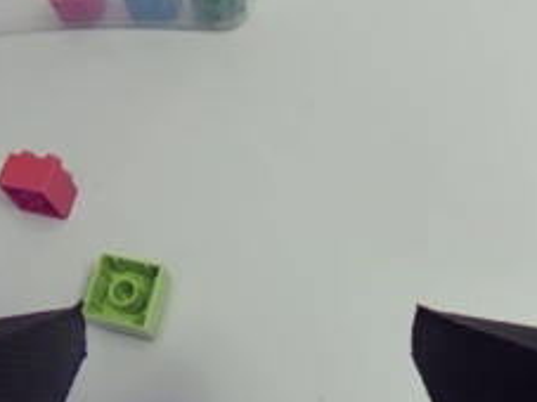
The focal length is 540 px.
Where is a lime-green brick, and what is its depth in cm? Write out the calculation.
Position in the image: (128, 289)
Endpoints: (116, 329), (135, 260)
Size in the image = √((135 - 116)² + (329 - 260)²) = 72 px
Real size ≈ 3.4 cm
Depth = focal length × real size / size in the image = 540 × 3.4 / 72 = 25.5 cm
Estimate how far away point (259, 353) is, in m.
0.23
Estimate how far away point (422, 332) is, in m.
0.10
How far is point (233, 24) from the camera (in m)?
0.33
